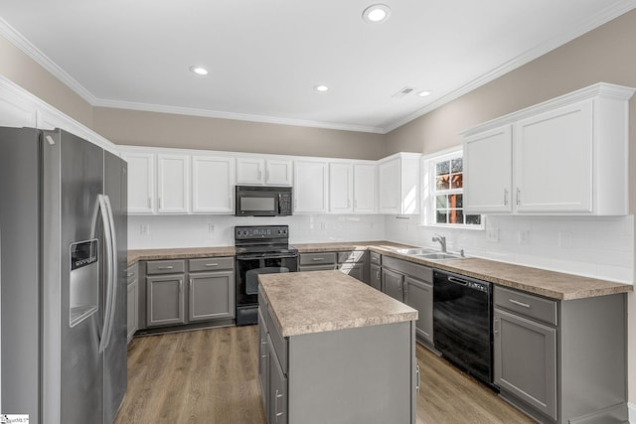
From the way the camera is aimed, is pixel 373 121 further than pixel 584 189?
Yes

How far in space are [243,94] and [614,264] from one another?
3.74m

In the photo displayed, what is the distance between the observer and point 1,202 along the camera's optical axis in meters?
1.31

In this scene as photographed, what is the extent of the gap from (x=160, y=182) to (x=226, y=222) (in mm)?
989

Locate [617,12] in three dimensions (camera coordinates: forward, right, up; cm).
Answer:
(210, 204, 136)

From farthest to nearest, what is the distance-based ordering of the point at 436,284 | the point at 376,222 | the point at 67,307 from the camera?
the point at 376,222
the point at 436,284
the point at 67,307

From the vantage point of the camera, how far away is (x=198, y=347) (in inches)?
127

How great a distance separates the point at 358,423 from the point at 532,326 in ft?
4.60

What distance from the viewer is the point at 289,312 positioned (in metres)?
1.47

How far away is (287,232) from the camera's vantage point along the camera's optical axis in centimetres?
452

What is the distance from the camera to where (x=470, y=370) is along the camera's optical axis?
2.55 m

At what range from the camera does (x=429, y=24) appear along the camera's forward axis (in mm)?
2266

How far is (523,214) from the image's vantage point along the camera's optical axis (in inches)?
95.7

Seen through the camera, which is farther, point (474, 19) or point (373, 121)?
point (373, 121)

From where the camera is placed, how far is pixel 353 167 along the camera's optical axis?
15.2 feet

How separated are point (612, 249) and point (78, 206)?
3.28m

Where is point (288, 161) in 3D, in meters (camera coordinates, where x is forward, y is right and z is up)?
(4.29, -0.41, 0.71)

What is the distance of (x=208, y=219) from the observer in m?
4.25

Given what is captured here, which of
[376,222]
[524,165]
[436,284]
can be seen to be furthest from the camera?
[376,222]

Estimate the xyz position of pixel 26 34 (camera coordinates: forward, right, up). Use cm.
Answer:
(241, -228, 139)

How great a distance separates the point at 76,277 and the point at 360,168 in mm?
3776

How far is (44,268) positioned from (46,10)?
196cm

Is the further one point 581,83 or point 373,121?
point 373,121
